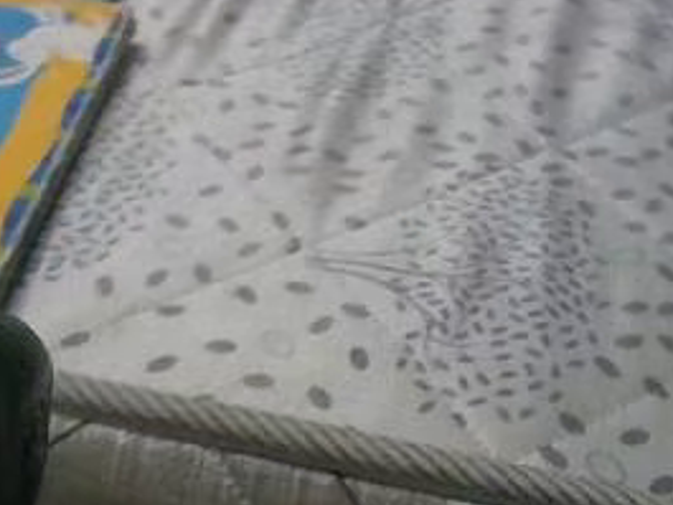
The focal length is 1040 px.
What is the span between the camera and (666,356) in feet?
0.949

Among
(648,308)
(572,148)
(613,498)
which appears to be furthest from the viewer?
(572,148)

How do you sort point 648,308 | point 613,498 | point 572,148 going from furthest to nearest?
point 572,148
point 648,308
point 613,498

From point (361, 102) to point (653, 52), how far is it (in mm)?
119

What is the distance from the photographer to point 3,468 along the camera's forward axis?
0.083 m

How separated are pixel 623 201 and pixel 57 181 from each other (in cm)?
18.0

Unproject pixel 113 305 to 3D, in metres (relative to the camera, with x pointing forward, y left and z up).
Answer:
(0.291, 0.063, -0.016)

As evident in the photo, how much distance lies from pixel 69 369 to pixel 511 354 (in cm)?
12.1

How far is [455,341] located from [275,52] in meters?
0.150

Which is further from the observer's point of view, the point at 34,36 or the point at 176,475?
the point at 34,36

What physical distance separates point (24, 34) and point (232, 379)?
163mm

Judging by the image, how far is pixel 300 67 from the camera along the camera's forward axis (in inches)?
15.00

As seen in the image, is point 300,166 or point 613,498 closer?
point 613,498

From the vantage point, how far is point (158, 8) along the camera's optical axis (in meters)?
0.405

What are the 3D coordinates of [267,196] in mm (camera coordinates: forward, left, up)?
(328, 22, 17)

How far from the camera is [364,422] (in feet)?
0.875

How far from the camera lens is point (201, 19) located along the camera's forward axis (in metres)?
0.400

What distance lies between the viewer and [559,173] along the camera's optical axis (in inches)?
13.53

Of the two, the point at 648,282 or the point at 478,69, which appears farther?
the point at 478,69

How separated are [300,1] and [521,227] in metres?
0.146

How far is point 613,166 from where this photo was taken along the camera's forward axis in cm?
34.9

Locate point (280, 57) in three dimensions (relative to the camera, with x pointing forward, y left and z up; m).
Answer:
(0.384, 0.021, 0.071)

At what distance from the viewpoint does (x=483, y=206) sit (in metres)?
0.330
